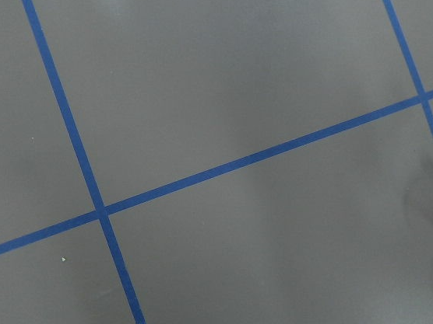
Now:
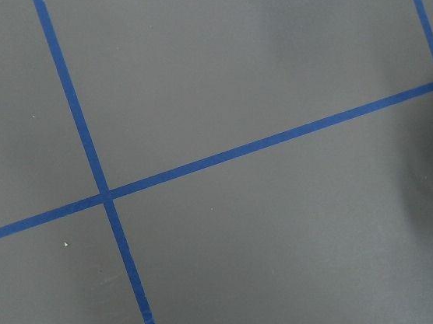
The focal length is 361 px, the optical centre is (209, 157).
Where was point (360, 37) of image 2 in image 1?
[341, 57]
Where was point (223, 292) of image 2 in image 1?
[215, 303]
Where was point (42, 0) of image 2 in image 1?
[40, 29]
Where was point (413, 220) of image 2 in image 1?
[398, 230]
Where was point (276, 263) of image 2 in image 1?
[266, 274]
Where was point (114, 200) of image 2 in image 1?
[110, 216]
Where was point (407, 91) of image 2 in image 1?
[388, 107]
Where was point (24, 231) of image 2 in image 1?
[24, 247]
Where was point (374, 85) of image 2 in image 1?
[355, 101]
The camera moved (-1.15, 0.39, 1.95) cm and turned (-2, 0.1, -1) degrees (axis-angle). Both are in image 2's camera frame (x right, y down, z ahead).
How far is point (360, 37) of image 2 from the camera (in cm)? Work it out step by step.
In image 1: (341, 57)
Lens distortion: small
Without the rotation = (341, 57) rotated by (2, -0.1, 1) degrees = (343, 46)
Parallax in x = 343 − 360 = -17 px
Pixels from centre = 343 − 209 = 134 px
Depth = (focal length × move right − pixels from centre × move ahead) ÷ parallax = (361 × (-1.15) − 134 × 1.95) ÷ (-17) = (-415.15 − 261.3) ÷ (-17) = -676.45 ÷ (-17) = 39.8 cm
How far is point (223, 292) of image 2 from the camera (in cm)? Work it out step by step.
In image 1: (215, 303)
Lens distortion: small
Without the rotation = (215, 303) rotated by (2, -0.1, 1) degrees = (212, 289)
Parallax in x = 212 − 223 = -11 px
Pixels from centre = 212 − 209 = 3 px
Depth = (focal length × move right − pixels from centre × move ahead) ÷ parallax = (361 × (-1.15) − 3 × 1.95) ÷ (-11) = (-415.15 − 5.85) ÷ (-11) = -421 ÷ (-11) = 38.3 cm
